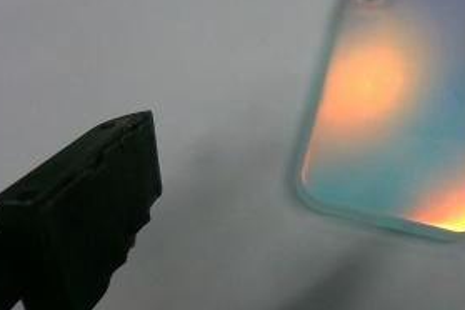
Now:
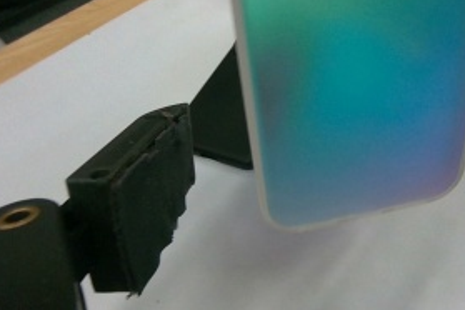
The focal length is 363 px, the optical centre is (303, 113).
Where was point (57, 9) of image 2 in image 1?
out of view
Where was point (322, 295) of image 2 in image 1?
out of view
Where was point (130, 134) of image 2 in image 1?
on the gripper
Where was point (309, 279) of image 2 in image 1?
out of view
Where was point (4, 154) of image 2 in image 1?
out of view
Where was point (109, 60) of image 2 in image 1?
out of view
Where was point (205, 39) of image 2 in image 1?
out of view
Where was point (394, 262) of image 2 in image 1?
out of view
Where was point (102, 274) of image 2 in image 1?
on the gripper
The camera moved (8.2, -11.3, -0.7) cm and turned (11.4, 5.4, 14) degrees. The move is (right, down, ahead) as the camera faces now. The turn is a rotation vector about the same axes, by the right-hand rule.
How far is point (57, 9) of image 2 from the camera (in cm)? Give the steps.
Same point in image 1: out of view, so can't triangulate
Depth ≈ 155.9 cm
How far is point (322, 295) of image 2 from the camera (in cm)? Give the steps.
Same point in image 1: out of view, so can't triangulate
Depth ≈ 20.2 cm
